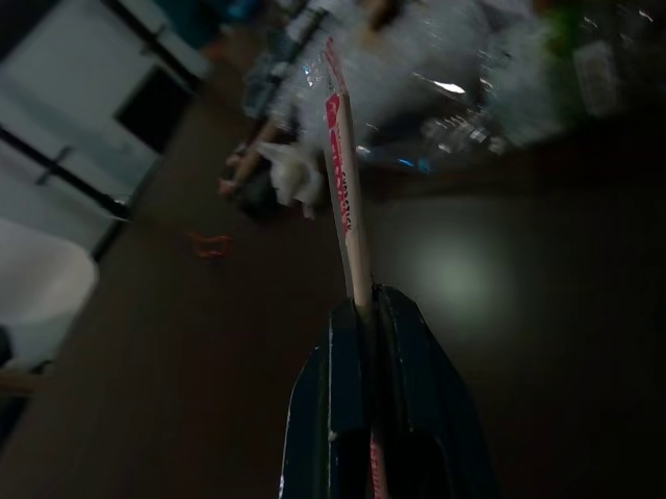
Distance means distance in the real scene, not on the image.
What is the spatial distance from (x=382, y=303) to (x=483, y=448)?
0.122 feet

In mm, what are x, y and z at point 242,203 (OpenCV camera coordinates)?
(-87, -40, 401)

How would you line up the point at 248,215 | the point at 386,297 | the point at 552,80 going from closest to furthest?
1. the point at 386,297
2. the point at 552,80
3. the point at 248,215

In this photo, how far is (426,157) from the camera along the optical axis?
0.886ft

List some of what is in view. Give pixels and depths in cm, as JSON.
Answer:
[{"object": "packet", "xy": [348, 212], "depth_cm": 10.4}]

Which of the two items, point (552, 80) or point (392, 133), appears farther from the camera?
point (392, 133)

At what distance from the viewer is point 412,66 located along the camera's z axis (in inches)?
11.24

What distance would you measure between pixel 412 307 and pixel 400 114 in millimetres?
218

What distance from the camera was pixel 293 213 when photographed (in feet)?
1.20

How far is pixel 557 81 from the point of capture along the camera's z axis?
19.9cm

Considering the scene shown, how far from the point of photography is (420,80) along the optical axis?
0.28 metres

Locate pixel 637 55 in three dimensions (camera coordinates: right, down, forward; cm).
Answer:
(13.2, -8.3, 18.4)

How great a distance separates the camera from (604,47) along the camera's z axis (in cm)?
18.9

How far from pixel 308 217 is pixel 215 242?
139 millimetres

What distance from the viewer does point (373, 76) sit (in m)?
0.30

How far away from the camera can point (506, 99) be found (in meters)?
0.22

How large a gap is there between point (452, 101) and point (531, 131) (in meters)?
0.06

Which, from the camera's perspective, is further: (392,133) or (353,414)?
(392,133)
